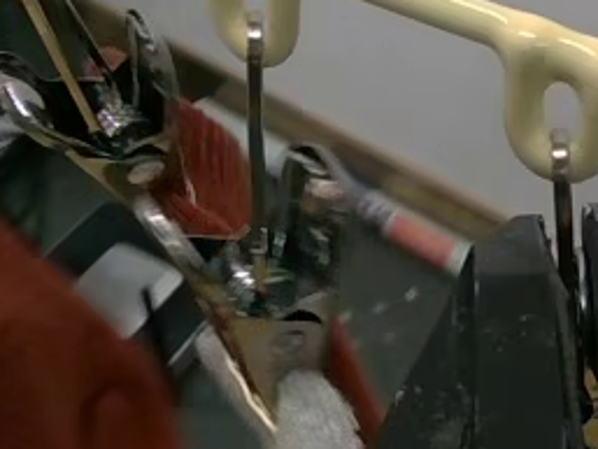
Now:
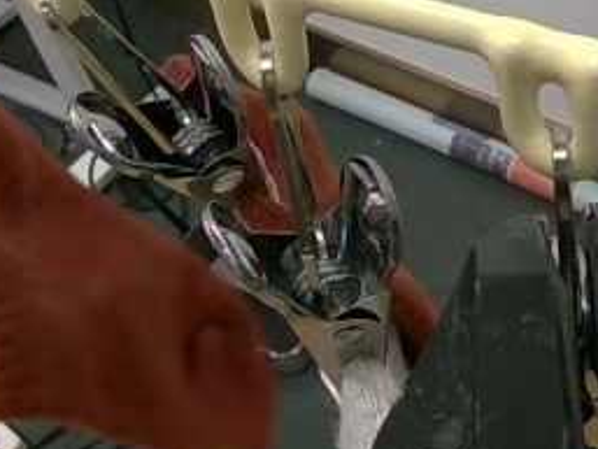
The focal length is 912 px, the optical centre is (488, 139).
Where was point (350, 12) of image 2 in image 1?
moved
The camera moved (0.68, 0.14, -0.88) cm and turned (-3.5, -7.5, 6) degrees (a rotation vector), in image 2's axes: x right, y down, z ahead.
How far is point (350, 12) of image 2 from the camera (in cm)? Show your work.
Match in image 1: it moved, so can't triangulate
Depth: about 12.3 cm
